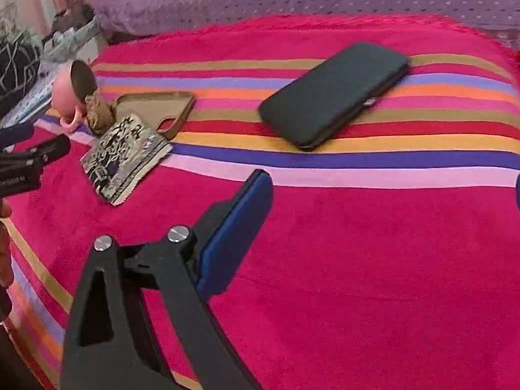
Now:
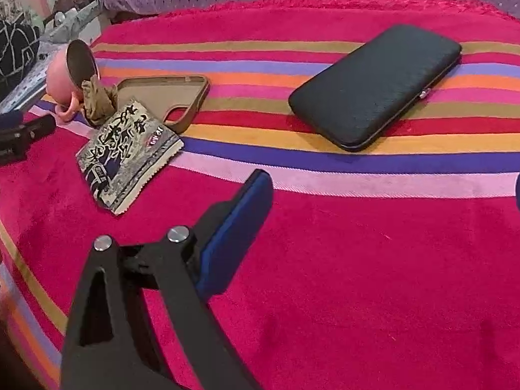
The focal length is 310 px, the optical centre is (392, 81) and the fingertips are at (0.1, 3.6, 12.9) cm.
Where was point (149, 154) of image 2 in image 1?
[143, 156]
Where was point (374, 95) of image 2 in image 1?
[328, 104]
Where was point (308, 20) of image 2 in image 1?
[279, 40]
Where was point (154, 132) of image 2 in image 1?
[148, 138]
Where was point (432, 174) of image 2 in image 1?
[370, 169]
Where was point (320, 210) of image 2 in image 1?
[277, 197]
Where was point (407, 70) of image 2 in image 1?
[358, 82]
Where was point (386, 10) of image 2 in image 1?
[349, 29]
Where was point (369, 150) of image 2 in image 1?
[320, 150]
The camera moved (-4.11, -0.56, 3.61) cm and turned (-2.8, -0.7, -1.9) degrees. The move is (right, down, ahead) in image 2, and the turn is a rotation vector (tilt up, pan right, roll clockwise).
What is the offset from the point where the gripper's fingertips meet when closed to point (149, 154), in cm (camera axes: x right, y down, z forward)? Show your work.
In image 1: (143, 156)
Lens distortion: too large to triangulate
Estimated depth ≈ 18.4 cm
Right of the camera ≈ -19.4 cm
Down from the camera ≈ 5.9 cm
Offset = (right, down, depth) − fingertips = (-19.4, 5.9, 18.4) − (0.1, 3.6, 12.9) = (-19.5, 2.3, 5.5) cm
Between the fingers? no
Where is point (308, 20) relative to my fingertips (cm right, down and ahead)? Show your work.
In image 1: (279, 40)
Lens distortion: too large to triangulate
Estimated depth ≈ 34.6 cm
Right of the camera ≈ -9.9 cm
Down from the camera ≈ -7.1 cm
Offset = (right, down, depth) − fingertips = (-9.9, -7.1, 34.6) − (0.1, 3.6, 12.9) = (-10.0, -10.7, 21.7) cm
Between the fingers? no
